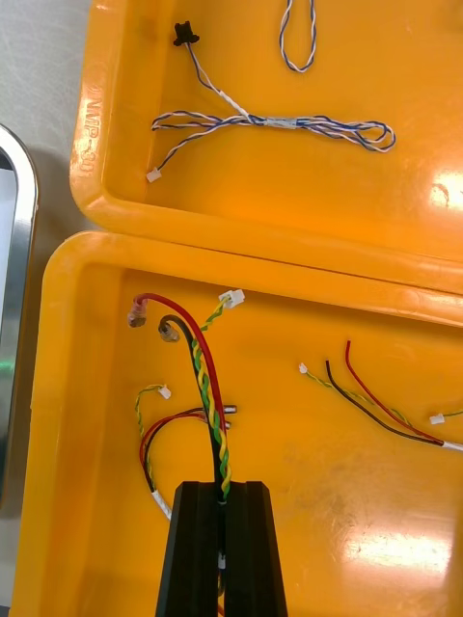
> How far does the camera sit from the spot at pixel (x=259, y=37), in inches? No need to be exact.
9 in or so.
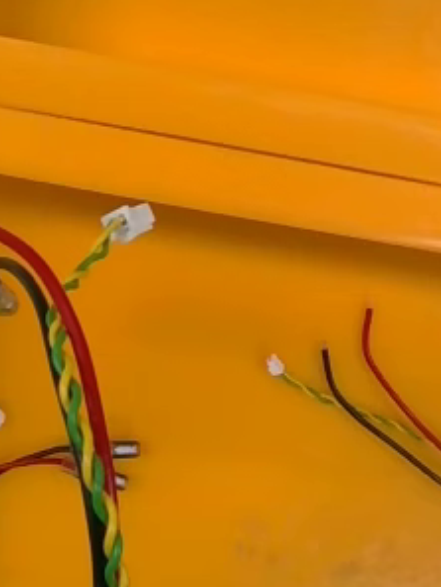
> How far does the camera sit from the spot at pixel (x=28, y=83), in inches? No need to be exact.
7 in or so.
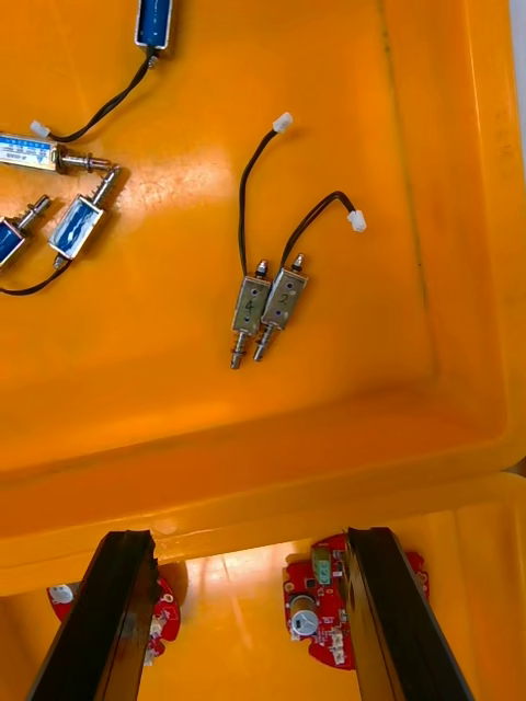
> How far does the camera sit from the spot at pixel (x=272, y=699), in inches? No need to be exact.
12 in or so.
